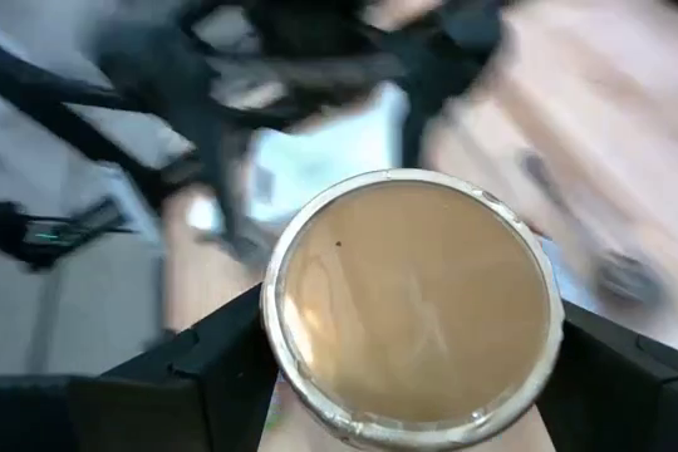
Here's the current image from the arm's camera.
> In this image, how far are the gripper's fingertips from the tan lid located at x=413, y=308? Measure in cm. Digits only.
2.6
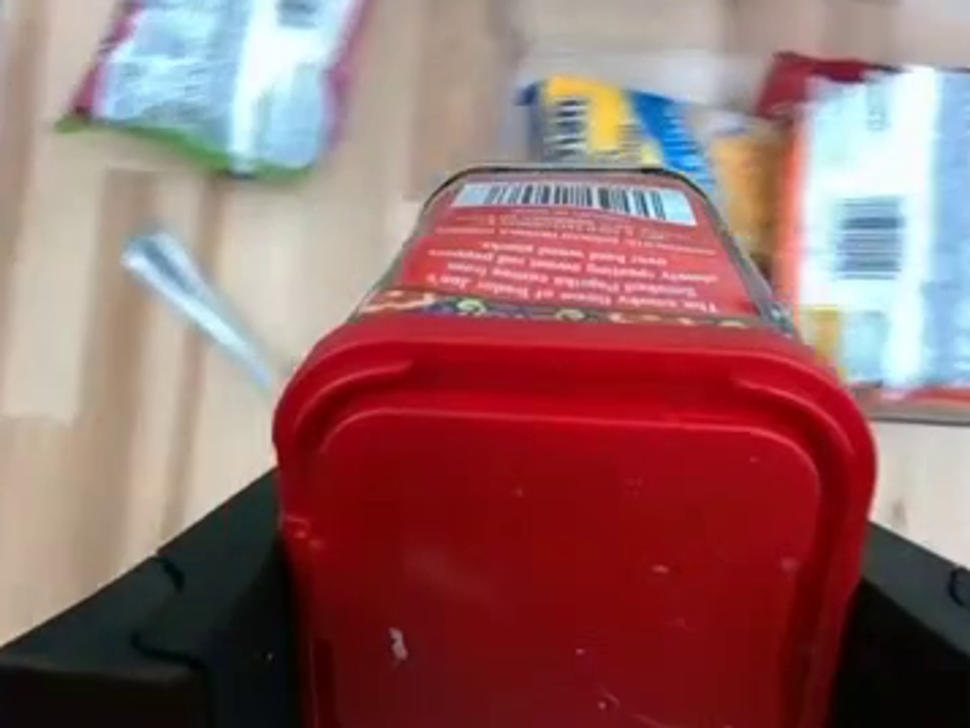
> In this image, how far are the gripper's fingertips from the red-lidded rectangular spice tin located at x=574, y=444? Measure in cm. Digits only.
4.3
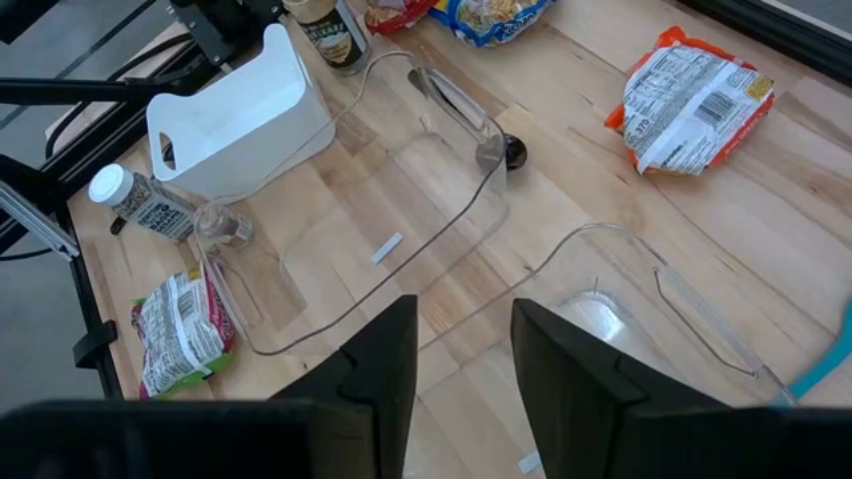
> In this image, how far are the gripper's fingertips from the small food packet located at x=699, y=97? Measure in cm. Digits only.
35.7
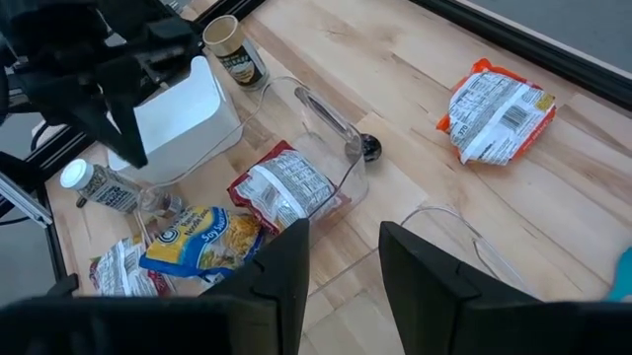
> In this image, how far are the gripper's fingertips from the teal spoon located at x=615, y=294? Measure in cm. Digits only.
34.3
